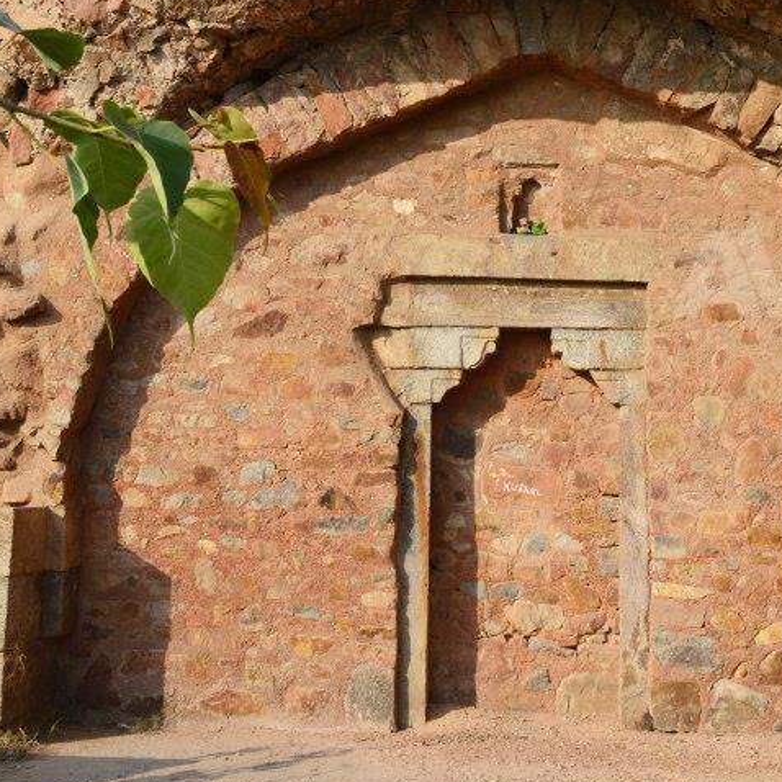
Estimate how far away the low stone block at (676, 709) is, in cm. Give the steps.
Edges: (651, 705), (702, 705)
True size ≈ 23.6 cm
Size in pixels = 702 - 651 = 51 px
Focal length ≈ 1350 px
Depth = focal length · true size / size in pixels = 1350 · 23.6 / 51 = 624.7 cm
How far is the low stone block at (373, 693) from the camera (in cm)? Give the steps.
Edges: (369, 665), (370, 728)
True size ≈ 29.1 cm
Size in pixels = √((370 - 369)² + (728 - 665)²) = 63 px
Depth = focal length · true size / size in pixels = 1350 · 29.1 / 63 = 623.6 cm
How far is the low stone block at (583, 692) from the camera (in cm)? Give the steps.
Edges: (556, 695), (617, 695)
True size ≈ 28.9 cm
Size in pixels = 617 - 556 = 61 px
Depth = focal length · true size / size in pixels = 1350 · 28.9 / 61 = 639.6 cm
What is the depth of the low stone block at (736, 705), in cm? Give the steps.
Edges: (707, 705), (767, 705)
True size ≈ 27.8 cm
Size in pixels = 767 - 707 = 60 px
Depth = focal length · true size / size in pixels = 1350 · 27.8 / 60 = 625.5 cm
